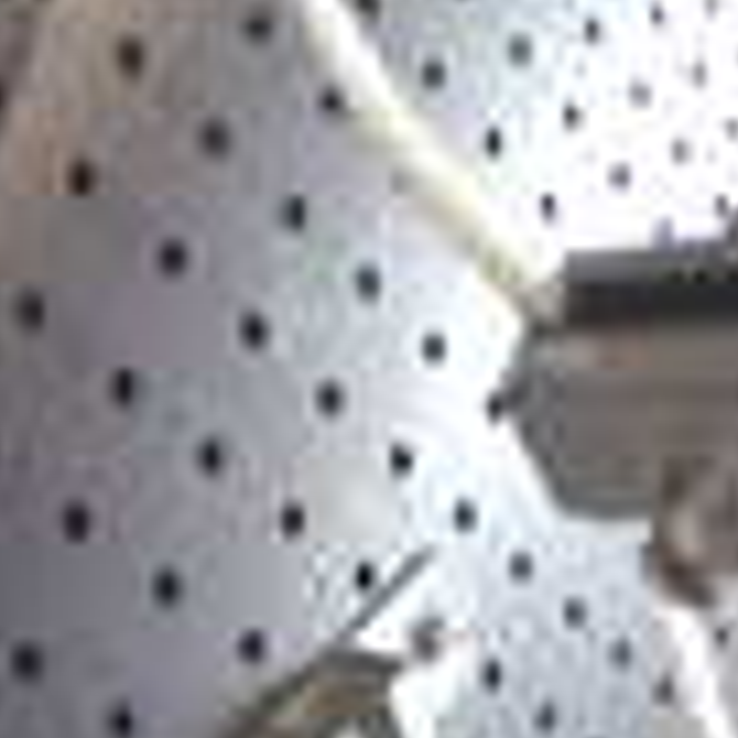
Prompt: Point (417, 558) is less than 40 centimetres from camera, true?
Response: yep

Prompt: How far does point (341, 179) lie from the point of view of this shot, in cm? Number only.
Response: 28.0

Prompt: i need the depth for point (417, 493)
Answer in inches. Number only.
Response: 11.5

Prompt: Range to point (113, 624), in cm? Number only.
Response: 23.9

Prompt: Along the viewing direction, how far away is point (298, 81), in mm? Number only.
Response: 272

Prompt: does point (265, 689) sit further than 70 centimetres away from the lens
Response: nope

